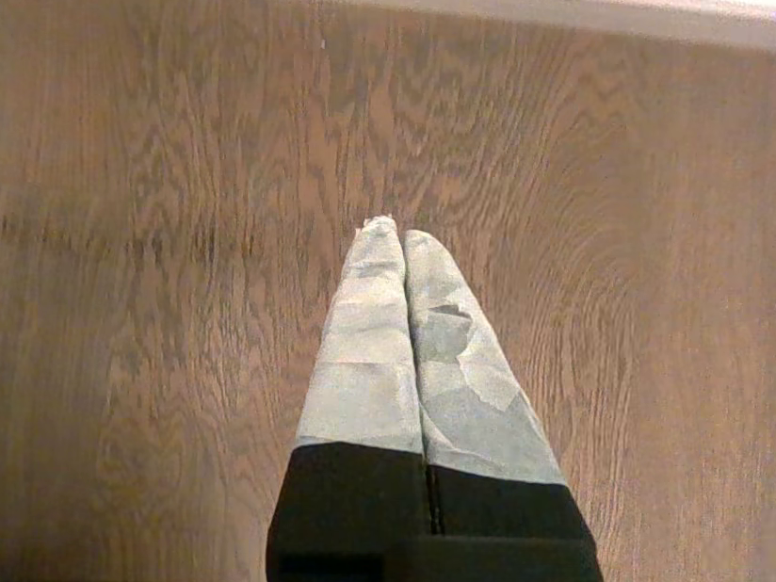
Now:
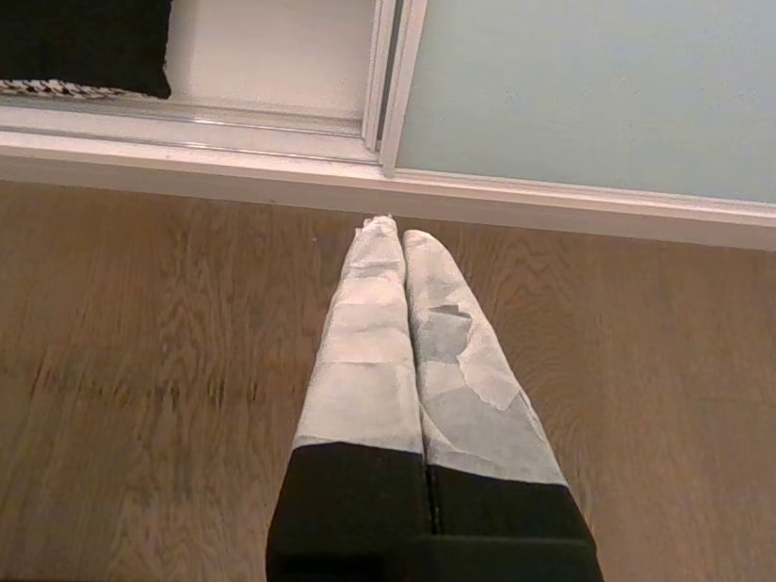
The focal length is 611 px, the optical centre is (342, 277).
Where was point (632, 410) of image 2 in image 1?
[695, 270]
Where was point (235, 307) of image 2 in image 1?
[224, 138]
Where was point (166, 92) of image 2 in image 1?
out of view
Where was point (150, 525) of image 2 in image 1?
[141, 393]
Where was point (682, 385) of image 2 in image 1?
[760, 241]
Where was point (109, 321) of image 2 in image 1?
[69, 156]
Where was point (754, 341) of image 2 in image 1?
out of view
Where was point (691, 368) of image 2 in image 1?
out of view
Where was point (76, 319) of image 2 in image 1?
[29, 153]
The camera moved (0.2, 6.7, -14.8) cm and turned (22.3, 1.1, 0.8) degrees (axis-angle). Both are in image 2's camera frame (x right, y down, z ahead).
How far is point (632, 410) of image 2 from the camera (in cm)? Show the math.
Same point in image 1: (695, 270)
Lens distortion: small
Without the rotation = (695, 270) rotated by (-22.3, -1.1, -0.8) degrees = (706, 513)
Shift in y = 513 − 410 = 103 px
Pixels from centre = 513 − 277 = 236 px
Depth = (focal length × move down − pixels from centre × move ahead) / shift = (611 × 6.7 − 236 × (-14.8)) / 103 = (4093.7 − (-3492.8)) / 103 = 7586.5 / 103 = 73.7 cm
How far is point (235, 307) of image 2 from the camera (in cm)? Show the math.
Same point in image 1: (224, 138)
Lens distortion: small
Without the rotation = (224, 138) rotated by (-22.3, -1.1, -0.8) degrees = (213, 381)
Shift in y = 381 − 307 = 74 px
Pixels from centre = 381 − 277 = 104 px
Depth = (focal length × move down − pixels from centre × move ahead) / shift = (611 × 6.7 − 104 × (-14.8)) / 74 = (4093.7 − (-1539.2)) / 74 = 5632.9 / 74 = 76.1 cm
